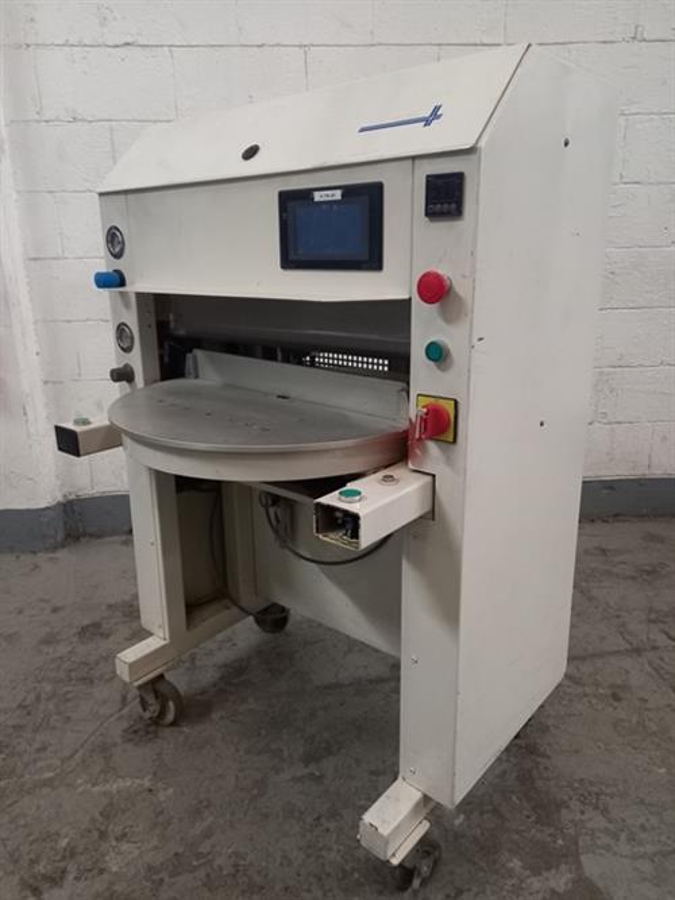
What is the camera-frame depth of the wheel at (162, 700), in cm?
152.7
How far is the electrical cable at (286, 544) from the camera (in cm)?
138.5
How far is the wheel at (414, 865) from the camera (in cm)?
111.1
